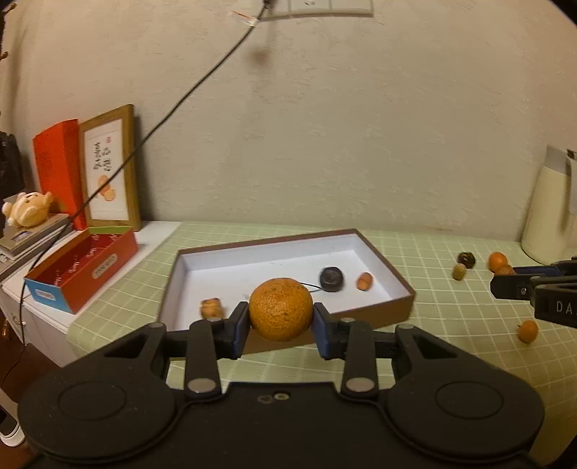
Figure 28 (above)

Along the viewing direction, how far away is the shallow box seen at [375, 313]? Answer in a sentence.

Measured from the camera, the shallow box seen at [375, 313] is 0.313 m away.

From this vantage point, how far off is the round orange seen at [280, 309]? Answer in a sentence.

Looking through the camera, the round orange seen at [280, 309] is about 0.135 m away.

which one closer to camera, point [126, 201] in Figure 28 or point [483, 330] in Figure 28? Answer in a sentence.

Comparing how far point [126, 201] in Figure 28 and point [483, 330] in Figure 28 are from the camera, the nearer is point [483, 330] in Figure 28.

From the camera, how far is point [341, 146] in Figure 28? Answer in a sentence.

Along the camera's viewing axis, point [341, 146] in Figure 28 is 0.544 m out.

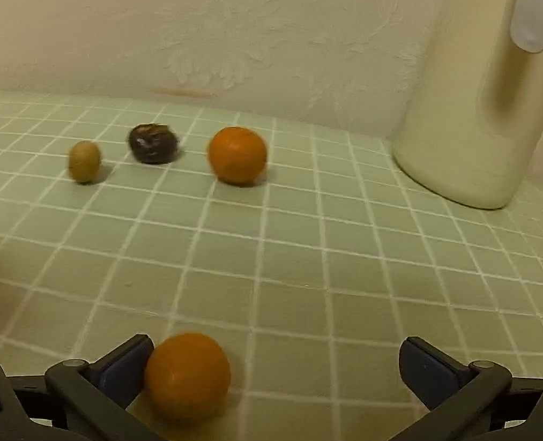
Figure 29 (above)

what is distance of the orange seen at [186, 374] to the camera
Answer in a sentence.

The camera is separated from the orange seen at [186, 374] by 0.124 m.

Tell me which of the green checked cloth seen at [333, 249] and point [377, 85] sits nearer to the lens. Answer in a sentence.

Comparing how far the green checked cloth seen at [333, 249] and point [377, 85] are from the camera, the nearer is the green checked cloth seen at [333, 249].

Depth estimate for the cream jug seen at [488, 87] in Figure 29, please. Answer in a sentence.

The cream jug seen at [488, 87] in Figure 29 is at a depth of 0.273 m.

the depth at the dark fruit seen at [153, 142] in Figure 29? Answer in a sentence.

Measured from the camera, the dark fruit seen at [153, 142] in Figure 29 is 0.290 m away.

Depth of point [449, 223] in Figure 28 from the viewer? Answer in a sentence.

The camera sees point [449, 223] in Figure 28 at a depth of 0.559 m.

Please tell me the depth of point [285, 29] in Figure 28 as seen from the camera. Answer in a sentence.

Point [285, 29] in Figure 28 appears at a camera distance of 0.440 m.

